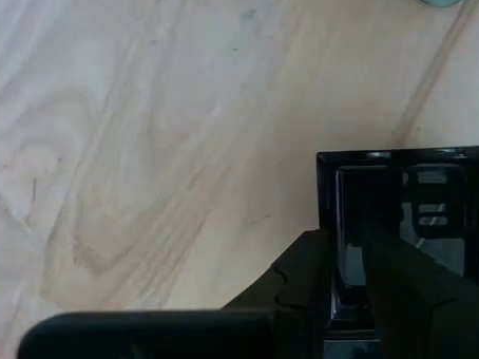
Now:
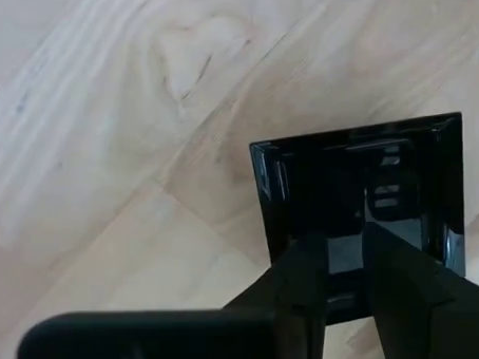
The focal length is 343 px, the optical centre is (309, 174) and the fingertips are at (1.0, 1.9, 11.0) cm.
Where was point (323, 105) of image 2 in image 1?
[145, 187]
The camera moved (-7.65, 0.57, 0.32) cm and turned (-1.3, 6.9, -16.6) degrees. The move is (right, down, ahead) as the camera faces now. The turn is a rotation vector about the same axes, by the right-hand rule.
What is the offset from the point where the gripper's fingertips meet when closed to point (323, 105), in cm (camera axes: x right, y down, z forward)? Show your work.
In image 1: (145, 187)
Lens distortion: small
With the camera's turn undone = (145, 187) rotated by (1.3, -6.9, 16.6) degrees = (96, 123)
Parallax in x = 96 − 323 = -227 px
Pixels from centre = 96 − 309 = -213 px
Depth = (focal length × move right − pixels from centre × move ahead) / parallax = (343 × (-7.65) − (-213) × 0.32) / (-227) = (-2623.95 − (-68.16)) / (-227) = -2555.79 / (-227) = 11.3 cm
Right of the camera = (x − centre x) × depth / focal length = (323 − 309) × 11.3 / 343 = 0.5 cm
Down from the camera = (y − centre y) × depth / focal length = (105 − 174) × 11.3 / 343 = -2.3 cm
Offset = (right, down, depth) − fingertips = (0.5, -2.3, 11.3) − (1.0, 1.9, 11.0) = (-0.5, -4.2, 0.3) cm
Between the fingers? no
